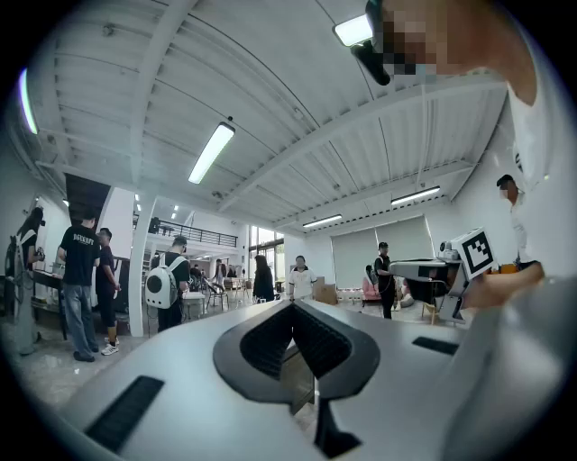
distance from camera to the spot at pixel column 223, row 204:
2.82m.
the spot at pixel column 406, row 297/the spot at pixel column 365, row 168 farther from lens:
The spot at pixel column 406, row 297.
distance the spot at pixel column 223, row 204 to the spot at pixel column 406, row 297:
5.04m.
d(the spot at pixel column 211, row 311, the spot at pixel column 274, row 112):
3.85m.
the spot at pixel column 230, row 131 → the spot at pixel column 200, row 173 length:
0.83m.
